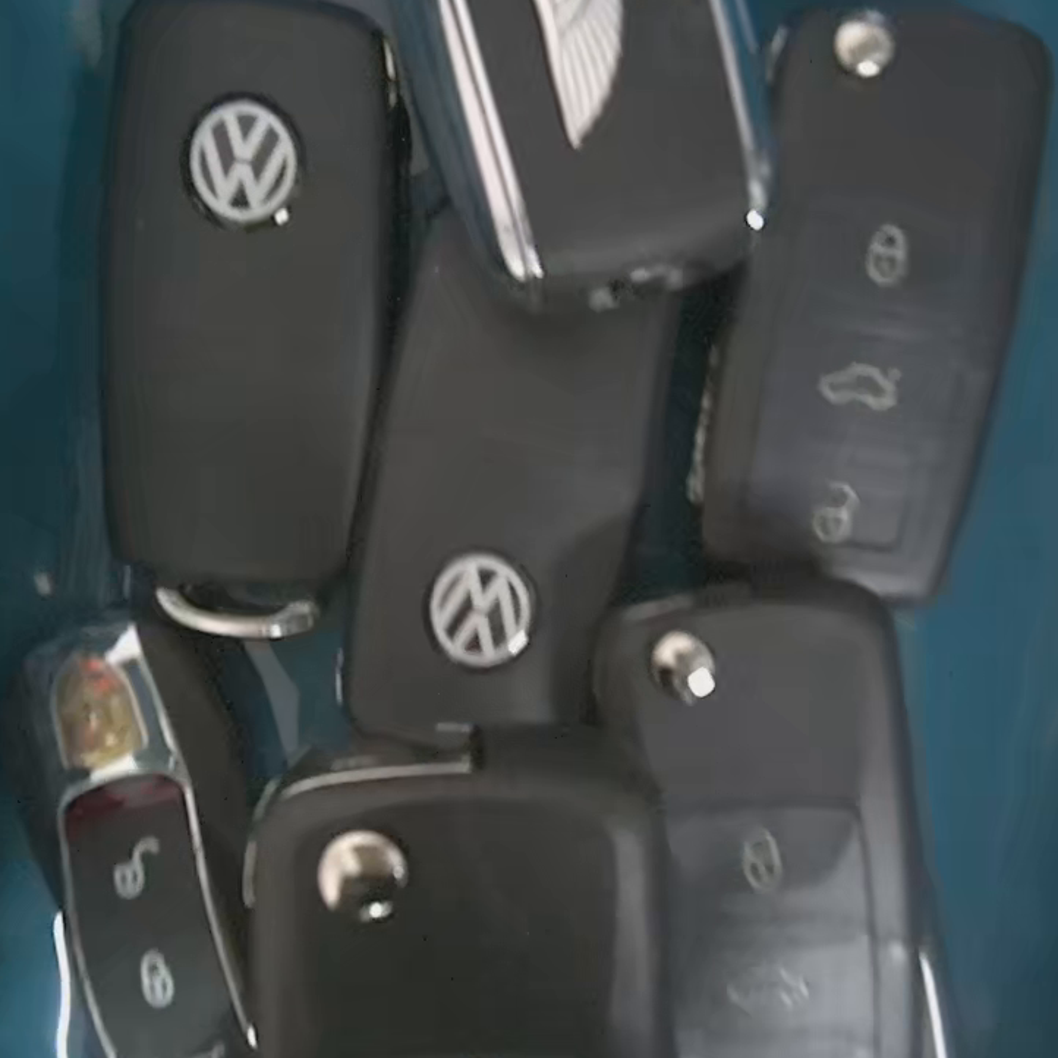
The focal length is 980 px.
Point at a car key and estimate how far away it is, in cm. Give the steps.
Position in the image: (874, 312)
Edges: (749, 267), (1012, 322)
Apparent size = √((1012 − 749)² + (322 − 267)²) = 269 px
Physical size ≈ 2.8 cm
Depth = focal length × physical size / apparent size = 980 × 2.8 / 269 = 10.2 cm
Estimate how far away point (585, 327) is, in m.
0.105
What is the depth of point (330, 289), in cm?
10.7
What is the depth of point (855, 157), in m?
0.101
